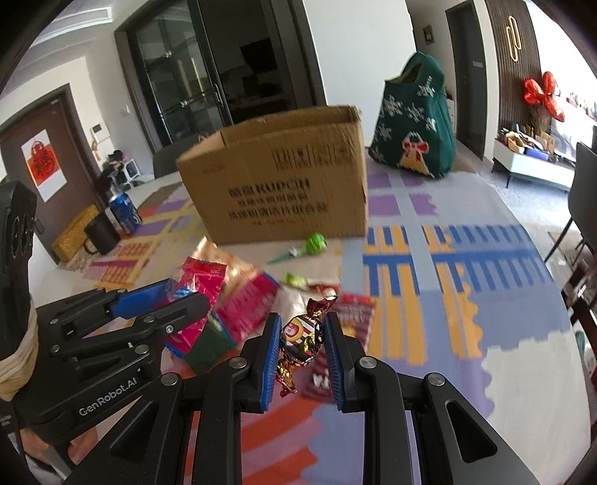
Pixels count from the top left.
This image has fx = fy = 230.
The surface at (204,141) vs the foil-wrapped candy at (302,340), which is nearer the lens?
foil-wrapped candy at (302,340)
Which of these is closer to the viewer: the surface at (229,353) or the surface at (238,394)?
surface at (238,394)
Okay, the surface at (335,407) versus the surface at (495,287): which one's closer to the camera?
surface at (335,407)
